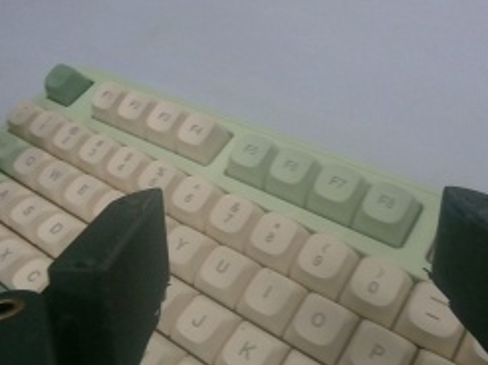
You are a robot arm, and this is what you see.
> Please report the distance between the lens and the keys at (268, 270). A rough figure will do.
14 centimetres, roughly.
